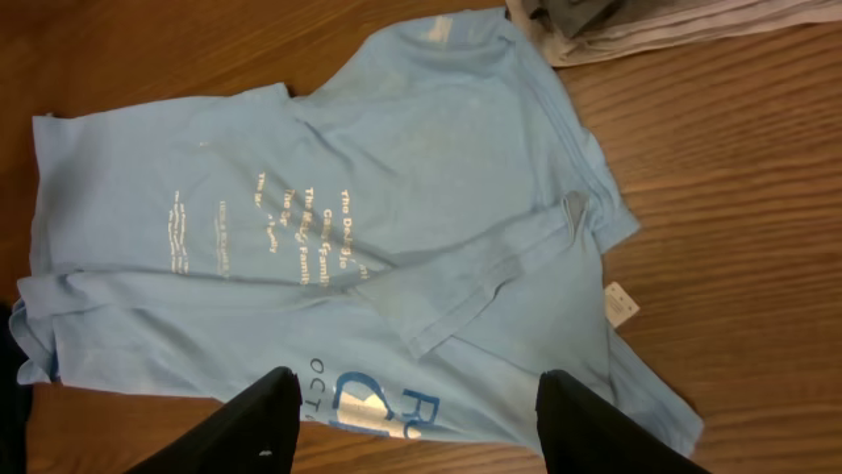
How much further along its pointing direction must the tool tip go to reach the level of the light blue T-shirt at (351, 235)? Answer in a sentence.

Only counting the approach direction, the light blue T-shirt is forward of the fingertip plane by 28.2 cm.

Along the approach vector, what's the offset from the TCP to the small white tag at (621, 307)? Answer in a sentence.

Along the tool axis, the small white tag at (621, 307) sits beyond the tool tip by 19.3 cm.

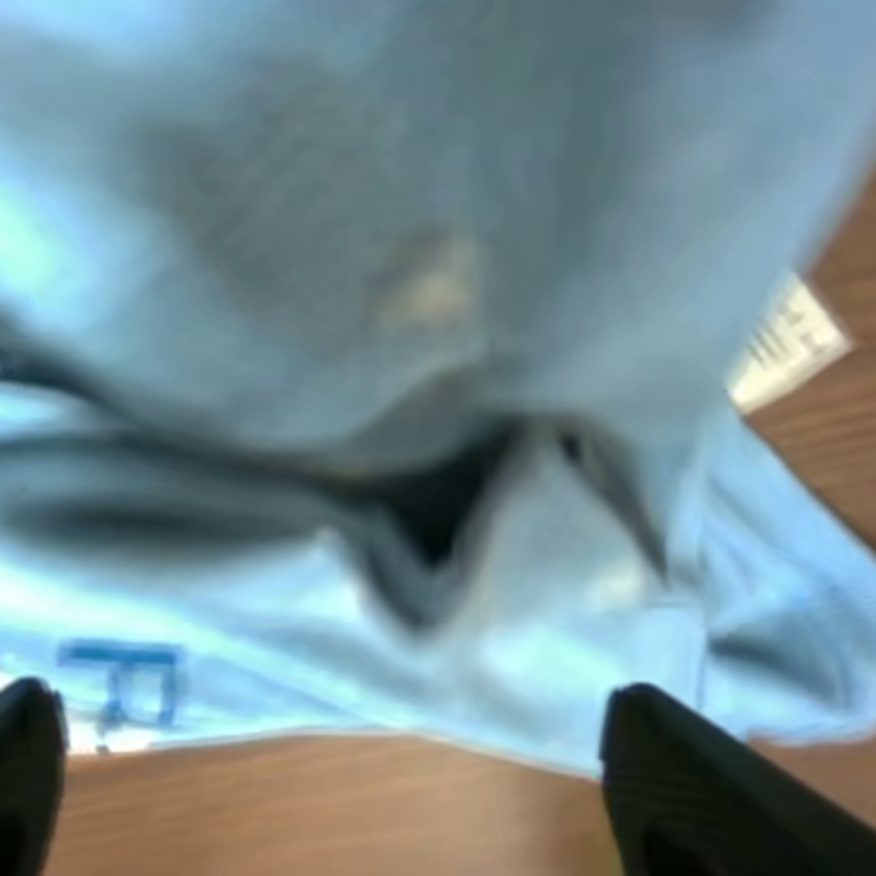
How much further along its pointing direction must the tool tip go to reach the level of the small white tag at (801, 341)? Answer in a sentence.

Only counting the approach direction, the small white tag at (801, 341) is forward of the fingertip plane by 7.7 cm.

